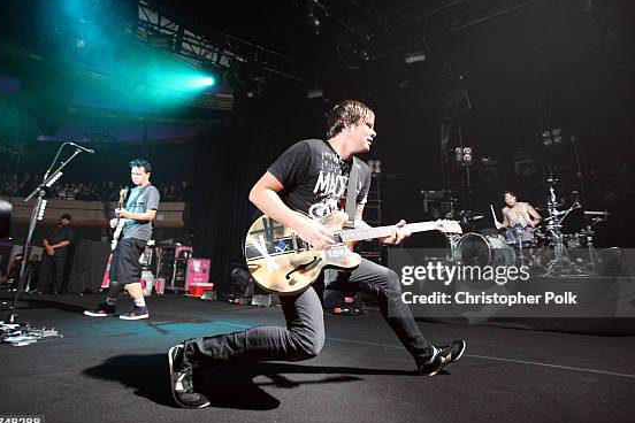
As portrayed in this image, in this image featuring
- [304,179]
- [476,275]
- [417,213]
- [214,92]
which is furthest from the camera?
[214,92]

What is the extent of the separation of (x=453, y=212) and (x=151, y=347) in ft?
24.5

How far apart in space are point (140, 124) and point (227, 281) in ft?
32.1

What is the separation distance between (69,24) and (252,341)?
368 inches

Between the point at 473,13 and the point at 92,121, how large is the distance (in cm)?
1573

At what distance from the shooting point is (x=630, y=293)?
4585 millimetres

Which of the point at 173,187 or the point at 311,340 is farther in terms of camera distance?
the point at 173,187

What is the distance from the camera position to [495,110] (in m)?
9.70

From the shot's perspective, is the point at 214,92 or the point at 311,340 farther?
the point at 214,92

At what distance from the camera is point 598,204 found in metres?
7.93

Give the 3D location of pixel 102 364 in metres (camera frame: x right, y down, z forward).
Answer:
(-1.54, 1.10, 2.45)

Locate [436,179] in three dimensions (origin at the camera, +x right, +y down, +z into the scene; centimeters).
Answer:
(365, -97, 1014)

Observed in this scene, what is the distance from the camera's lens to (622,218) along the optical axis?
7.55 m

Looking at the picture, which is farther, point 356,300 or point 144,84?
point 144,84

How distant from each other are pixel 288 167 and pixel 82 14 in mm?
8533

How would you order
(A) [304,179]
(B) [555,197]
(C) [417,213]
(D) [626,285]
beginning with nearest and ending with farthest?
(A) [304,179] → (D) [626,285] → (B) [555,197] → (C) [417,213]

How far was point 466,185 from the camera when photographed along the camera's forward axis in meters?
9.44

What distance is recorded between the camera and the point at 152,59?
9.74 metres

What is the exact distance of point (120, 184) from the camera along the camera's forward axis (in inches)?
603

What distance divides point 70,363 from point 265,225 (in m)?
1.83

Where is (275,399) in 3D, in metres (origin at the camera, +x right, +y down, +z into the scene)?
(-0.23, 1.06, 1.91)

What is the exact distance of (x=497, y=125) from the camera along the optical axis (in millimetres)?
9788

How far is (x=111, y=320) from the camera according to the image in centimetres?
444
